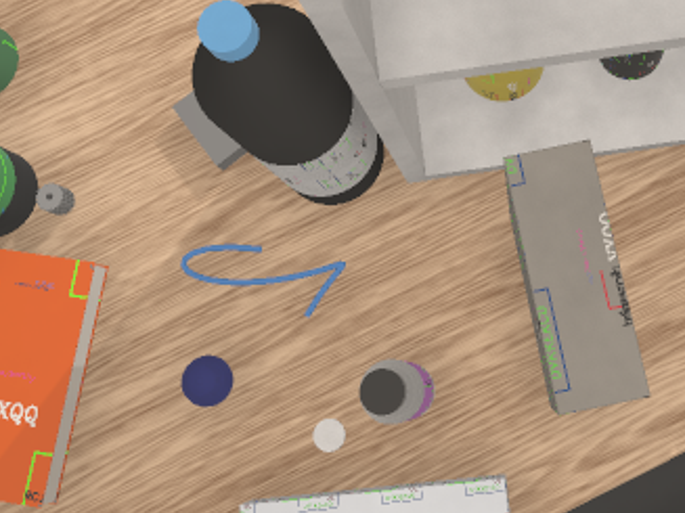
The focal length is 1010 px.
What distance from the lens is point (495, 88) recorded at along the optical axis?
0.776m

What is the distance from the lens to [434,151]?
0.821m

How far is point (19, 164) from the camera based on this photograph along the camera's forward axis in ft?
2.872

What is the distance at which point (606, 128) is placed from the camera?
798 mm

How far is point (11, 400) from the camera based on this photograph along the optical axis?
2.780 ft

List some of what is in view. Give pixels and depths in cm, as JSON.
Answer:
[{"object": "ball", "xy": [208, 380], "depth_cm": 80.9}, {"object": "box", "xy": [572, 279], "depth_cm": 58.9}]

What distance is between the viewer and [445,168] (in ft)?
2.683
